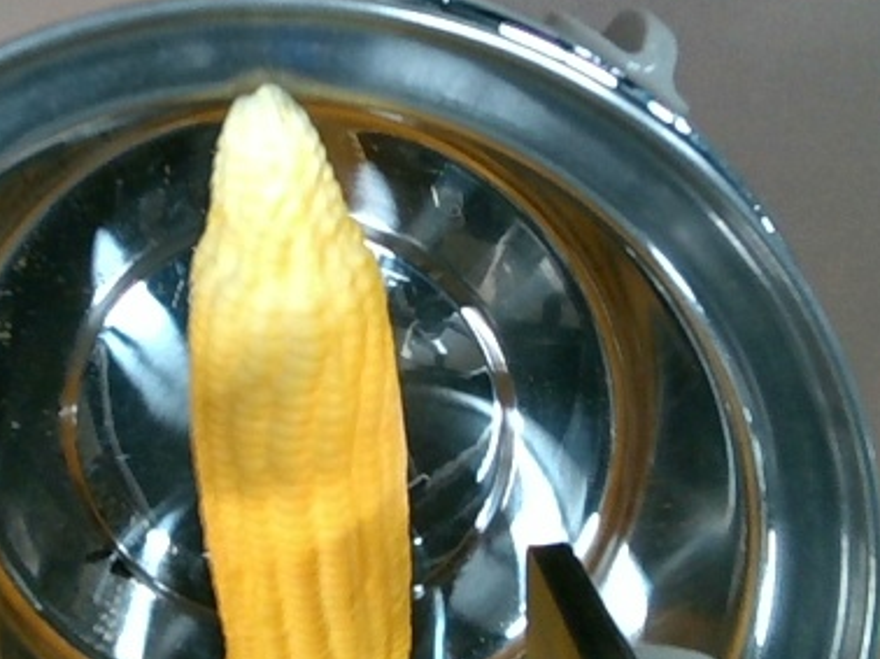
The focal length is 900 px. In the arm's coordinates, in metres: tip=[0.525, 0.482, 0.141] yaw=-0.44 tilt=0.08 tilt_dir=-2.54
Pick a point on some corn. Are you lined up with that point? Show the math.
Corn: at (296, 394)
Going straight down, the gripper lands at: (276, 495)
Error right in the image ≈ 0.005 m
Error up in the image ≈ 0.024 m
Image right, in the arm's axes = (cos(yaw), sin(yaw)) = (cos(-0.44), sin(-0.44)) = (0.905, -0.426)
Image up, in the arm's axes = (-sin(yaw), cos(yaw)) = (0.426, 0.905)
Move = error right * image right + error up * image up = 0.005 * (0.905, -0.426) + 0.024 * (0.426, 0.905) = (0.015, 0.020) m
Goal = tip + move = (0.525, 0.482) + (0.015, 0.020) = (0.540, 0.502) m
Distance to move = sqrt(0.015^2 + 0.020^2) = 0.025 m
Lined up (within 0.02 m)? 0.025 >= 0.02, so no
